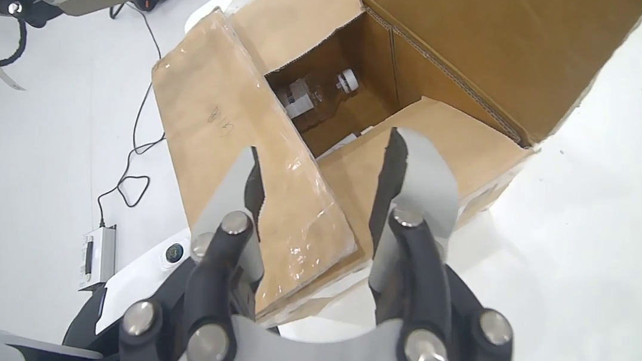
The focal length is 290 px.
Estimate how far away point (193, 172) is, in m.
0.251
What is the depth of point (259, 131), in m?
0.238
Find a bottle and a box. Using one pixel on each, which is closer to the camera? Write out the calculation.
Bottle: at (308, 101), depth ≈ 37.7 cm
Box: at (475, 0), depth ≈ 15.4 cm
Depths: 15.4 < 37.7
Closer: box
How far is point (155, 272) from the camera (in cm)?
70.4
